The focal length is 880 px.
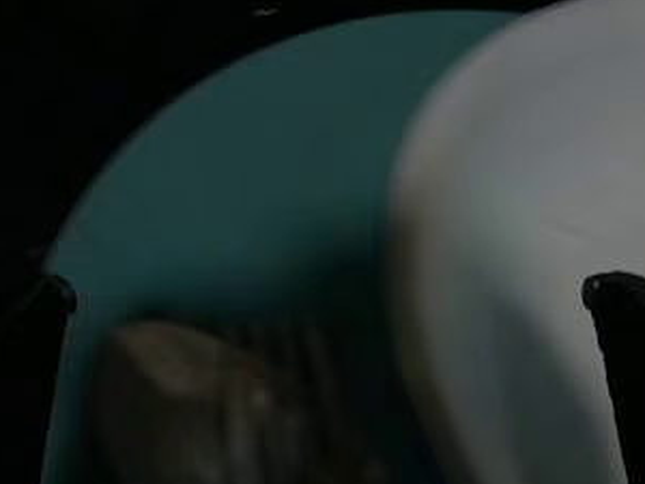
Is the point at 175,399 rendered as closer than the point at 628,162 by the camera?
Yes

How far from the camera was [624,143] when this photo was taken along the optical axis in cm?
19.4

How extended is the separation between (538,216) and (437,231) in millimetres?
36

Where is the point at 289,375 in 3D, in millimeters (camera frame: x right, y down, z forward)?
(-7, 24, 159)

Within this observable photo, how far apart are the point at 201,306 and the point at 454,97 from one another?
63 millimetres

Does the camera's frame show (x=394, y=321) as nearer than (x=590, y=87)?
Yes

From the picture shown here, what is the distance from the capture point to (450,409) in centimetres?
13.9

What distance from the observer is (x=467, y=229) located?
16.5 cm

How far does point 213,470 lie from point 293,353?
0.088 feet

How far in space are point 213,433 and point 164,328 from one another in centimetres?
2.3

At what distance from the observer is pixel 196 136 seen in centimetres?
20.0

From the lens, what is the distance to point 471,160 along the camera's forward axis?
0.17 metres

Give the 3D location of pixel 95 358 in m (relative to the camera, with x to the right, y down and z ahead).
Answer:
(-0.042, 0.021, 0.159)

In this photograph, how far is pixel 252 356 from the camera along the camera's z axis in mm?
162

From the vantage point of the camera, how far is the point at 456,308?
0.508ft

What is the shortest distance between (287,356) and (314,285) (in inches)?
0.90

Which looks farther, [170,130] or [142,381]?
[170,130]

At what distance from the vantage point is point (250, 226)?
188mm

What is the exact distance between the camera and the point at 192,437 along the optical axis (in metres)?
0.15

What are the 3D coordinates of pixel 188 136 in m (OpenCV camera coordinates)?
(-0.031, -0.024, 0.199)

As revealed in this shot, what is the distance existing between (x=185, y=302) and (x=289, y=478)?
0.04 meters
